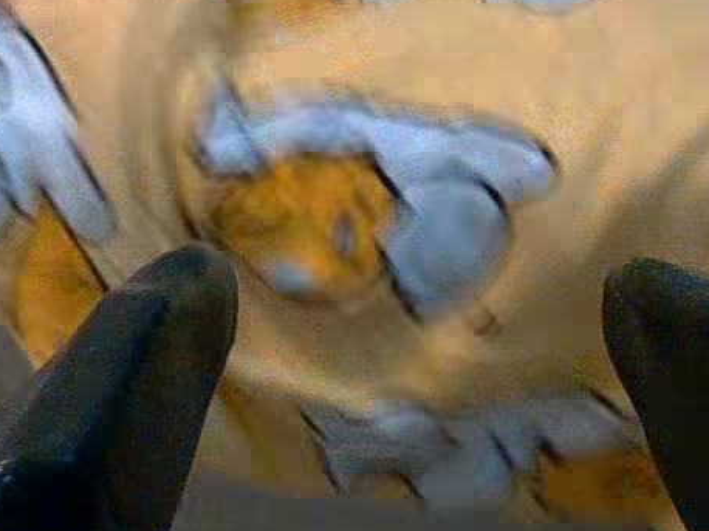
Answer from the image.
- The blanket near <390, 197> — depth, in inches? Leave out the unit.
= 16.0
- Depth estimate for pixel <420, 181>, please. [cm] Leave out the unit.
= 40.5
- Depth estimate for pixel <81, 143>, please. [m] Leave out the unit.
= 0.411
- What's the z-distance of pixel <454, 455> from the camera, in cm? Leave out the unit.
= 51.4
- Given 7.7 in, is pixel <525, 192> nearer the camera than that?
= no
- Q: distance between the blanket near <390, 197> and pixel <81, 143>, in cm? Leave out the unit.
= 20.3
